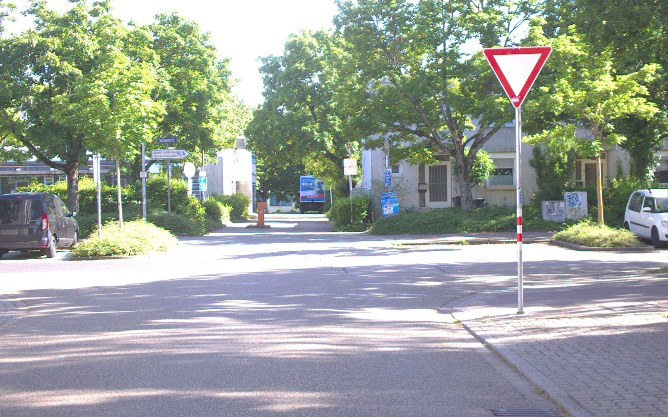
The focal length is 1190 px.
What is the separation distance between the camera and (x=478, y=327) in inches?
537

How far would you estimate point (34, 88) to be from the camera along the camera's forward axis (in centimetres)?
4018

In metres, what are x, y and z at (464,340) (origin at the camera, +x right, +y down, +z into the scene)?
(1.42, 1.44, 12.73)

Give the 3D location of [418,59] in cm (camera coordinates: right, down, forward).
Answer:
(310, -514, 4257)

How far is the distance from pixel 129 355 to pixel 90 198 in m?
32.5

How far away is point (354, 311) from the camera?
15542 millimetres

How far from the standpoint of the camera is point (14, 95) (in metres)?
37.4

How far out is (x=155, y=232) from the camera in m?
34.0

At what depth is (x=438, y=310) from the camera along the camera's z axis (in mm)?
15514

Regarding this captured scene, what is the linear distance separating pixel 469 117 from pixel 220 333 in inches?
1350

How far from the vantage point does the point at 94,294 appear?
19.0m

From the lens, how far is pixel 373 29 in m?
42.2

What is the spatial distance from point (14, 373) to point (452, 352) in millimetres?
4149

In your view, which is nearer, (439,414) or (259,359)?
(439,414)

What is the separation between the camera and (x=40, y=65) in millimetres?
40114

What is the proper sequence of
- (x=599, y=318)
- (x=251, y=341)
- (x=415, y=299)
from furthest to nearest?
(x=415, y=299)
(x=599, y=318)
(x=251, y=341)

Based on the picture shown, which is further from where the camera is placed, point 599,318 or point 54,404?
point 599,318

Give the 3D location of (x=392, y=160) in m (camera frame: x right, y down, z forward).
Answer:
(2.65, -1.88, 51.92)

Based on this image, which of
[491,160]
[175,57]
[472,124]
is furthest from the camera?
[491,160]

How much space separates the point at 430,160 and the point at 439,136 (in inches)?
302

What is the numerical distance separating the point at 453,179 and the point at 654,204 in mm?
18409

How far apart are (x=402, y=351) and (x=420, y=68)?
35937 millimetres

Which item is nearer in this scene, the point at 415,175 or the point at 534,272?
the point at 534,272
